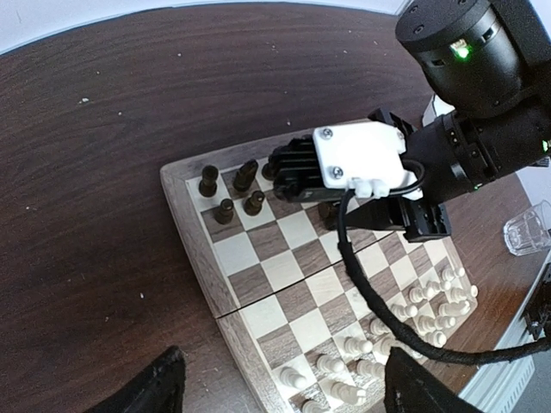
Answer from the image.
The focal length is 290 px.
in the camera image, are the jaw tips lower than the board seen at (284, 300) yes
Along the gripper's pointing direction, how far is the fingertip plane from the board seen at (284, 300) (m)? approx. 0.124 metres
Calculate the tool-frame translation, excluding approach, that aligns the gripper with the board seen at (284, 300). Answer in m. 0.001 metres to the left / 0.077 metres down
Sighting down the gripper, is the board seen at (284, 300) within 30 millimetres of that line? no
